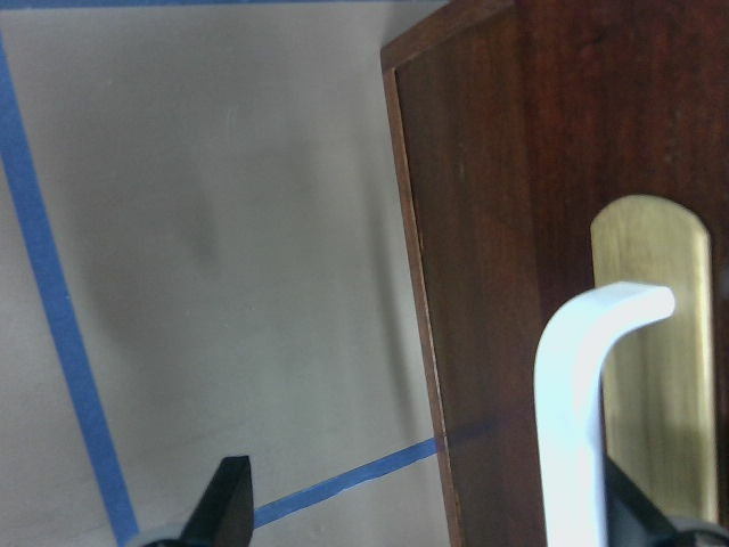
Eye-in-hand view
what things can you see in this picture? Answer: a wooden panel, a brass-coloured plate, a curved white piece, blue tape on a pale surface and parts of a dark gripper.
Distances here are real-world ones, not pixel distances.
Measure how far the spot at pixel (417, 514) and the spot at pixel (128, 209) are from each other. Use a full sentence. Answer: The vector from the spot at pixel (417, 514) to the spot at pixel (128, 209) has a length of 0.221 meters.
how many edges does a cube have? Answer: twelve edges
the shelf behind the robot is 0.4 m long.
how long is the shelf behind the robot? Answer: 0.4 m
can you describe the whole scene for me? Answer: the camera looks at a pale grey surface with strips of blue tape on it. on the right there's a dark reddish-brown wooden panel with a brass-coloured plate and a curved white piece in front of it. dark gripper parts show along the bottom edge.
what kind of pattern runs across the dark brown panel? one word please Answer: woodgrain
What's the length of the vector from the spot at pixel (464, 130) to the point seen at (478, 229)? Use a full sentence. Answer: Between the spot at pixel (464, 130) and the point seen at (478, 229), the distance is 0.040 meters.
